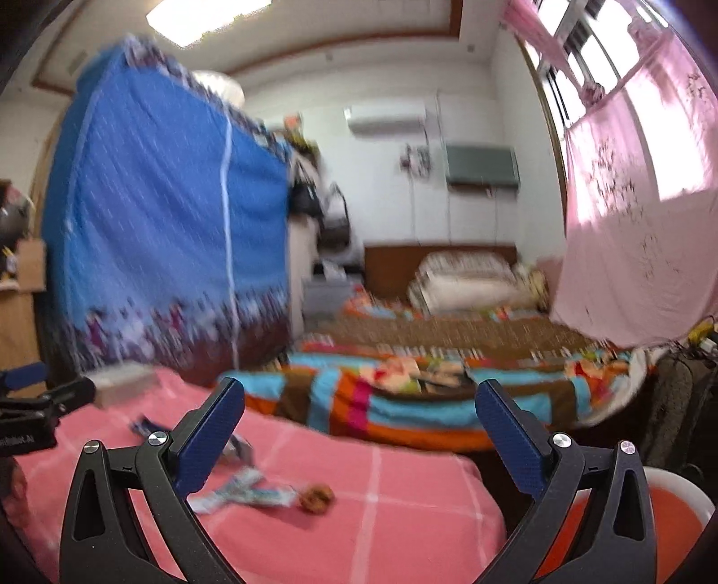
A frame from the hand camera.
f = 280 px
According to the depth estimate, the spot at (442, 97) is 225 centimeters from the camera.
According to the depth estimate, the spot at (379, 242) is 256 centimeters from the camera.
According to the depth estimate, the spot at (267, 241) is 158 centimeters from the camera.
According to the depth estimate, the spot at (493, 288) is 178 centimeters from the camera.
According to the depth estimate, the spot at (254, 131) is 136 centimeters from the camera.
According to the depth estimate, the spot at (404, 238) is 252 centimeters from the camera.
